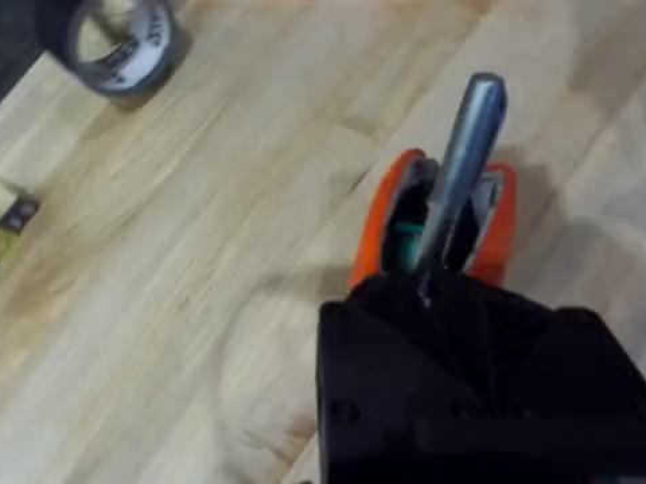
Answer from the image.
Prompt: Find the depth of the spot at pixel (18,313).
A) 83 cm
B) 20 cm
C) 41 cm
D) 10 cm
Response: C)

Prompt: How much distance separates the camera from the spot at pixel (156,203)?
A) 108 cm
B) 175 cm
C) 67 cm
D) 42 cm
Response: D)

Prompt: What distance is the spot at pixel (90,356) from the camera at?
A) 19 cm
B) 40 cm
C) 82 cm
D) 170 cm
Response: B)

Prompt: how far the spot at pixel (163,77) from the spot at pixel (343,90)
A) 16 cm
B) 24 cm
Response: A)

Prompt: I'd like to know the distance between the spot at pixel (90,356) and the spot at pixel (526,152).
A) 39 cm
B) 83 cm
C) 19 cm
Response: A)

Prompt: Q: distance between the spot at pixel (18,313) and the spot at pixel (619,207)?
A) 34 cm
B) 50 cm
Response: B)

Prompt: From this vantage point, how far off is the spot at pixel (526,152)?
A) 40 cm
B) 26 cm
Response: A)

